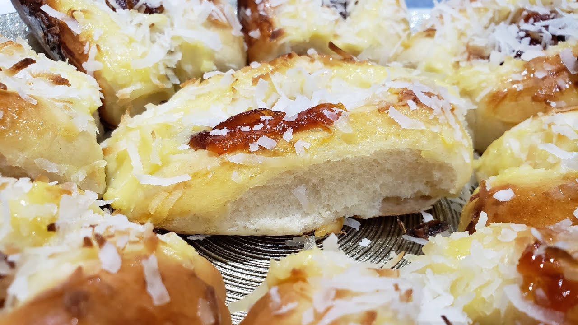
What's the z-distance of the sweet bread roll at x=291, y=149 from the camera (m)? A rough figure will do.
The depth of the sweet bread roll at x=291, y=149 is 0.15 m.
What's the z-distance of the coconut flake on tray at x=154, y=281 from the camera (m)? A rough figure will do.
The depth of the coconut flake on tray at x=154, y=281 is 0.12 m.
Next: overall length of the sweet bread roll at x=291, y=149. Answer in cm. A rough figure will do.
Judging from the image, the sweet bread roll at x=291, y=149 is about 10 cm long.
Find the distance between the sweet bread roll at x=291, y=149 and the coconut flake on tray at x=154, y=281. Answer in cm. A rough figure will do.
The real-world distance between the sweet bread roll at x=291, y=149 and the coconut flake on tray at x=154, y=281 is approximately 5 cm.
